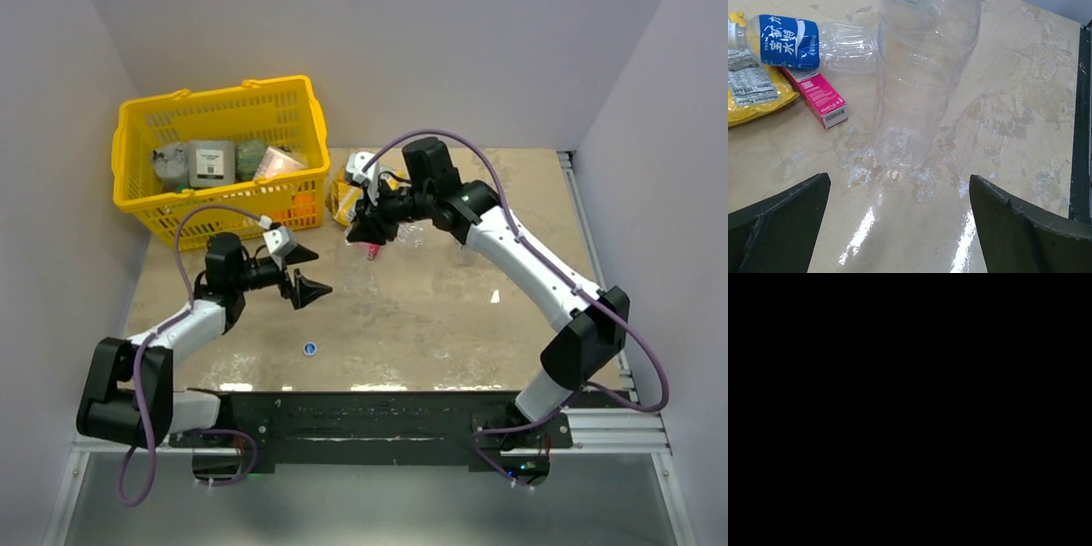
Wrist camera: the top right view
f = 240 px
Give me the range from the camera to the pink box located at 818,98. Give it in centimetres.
31.2 centimetres
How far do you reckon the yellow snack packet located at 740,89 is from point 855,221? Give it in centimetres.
21.7 centimetres
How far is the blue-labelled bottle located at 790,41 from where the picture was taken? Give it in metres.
0.302 metres
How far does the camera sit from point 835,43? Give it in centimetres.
34.1 centimetres
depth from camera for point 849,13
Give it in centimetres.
47.8 centimetres
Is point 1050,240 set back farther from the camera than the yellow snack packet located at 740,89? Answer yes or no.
no
